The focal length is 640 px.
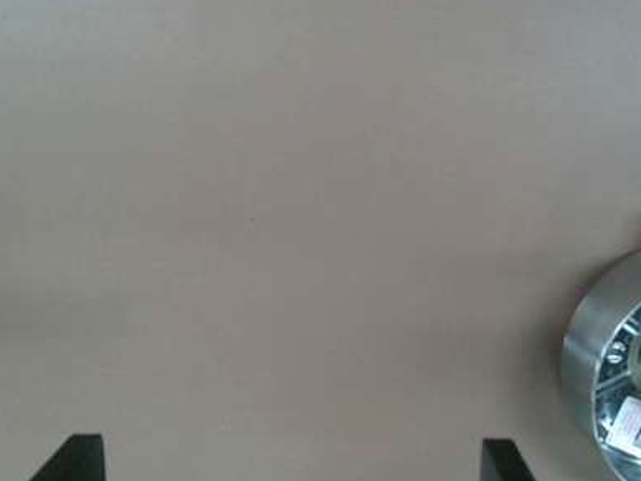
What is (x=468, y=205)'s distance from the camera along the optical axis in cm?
58.4

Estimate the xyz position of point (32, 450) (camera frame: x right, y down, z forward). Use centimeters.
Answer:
(-28.1, 20.5, 63.6)

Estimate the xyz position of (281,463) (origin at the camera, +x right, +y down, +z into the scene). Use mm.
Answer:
(-38, 221, 641)

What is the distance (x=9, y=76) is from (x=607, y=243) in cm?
56.1

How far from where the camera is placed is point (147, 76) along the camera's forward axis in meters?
0.557

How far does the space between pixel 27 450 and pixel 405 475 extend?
37.3 centimetres

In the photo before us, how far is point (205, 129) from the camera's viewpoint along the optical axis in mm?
567

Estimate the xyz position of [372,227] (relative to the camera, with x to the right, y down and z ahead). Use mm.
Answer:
(48, -13, 588)

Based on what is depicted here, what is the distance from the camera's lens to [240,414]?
0.629m

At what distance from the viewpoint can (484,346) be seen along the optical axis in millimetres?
615

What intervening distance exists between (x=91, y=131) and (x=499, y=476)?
51.9 centimetres

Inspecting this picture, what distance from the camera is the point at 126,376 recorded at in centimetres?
62.0

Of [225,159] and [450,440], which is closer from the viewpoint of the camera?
[225,159]

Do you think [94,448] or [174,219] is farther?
[174,219]

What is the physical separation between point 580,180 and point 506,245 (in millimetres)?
90

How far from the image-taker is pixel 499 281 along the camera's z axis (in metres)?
0.600

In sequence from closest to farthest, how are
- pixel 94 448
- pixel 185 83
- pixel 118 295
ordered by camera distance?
pixel 94 448
pixel 185 83
pixel 118 295

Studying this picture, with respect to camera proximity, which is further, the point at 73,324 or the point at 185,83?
the point at 73,324

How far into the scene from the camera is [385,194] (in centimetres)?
58.1

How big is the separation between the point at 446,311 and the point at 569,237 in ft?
0.439

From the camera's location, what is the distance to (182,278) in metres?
0.598

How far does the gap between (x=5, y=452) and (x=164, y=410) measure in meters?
0.162

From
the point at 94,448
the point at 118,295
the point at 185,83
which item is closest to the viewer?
the point at 94,448
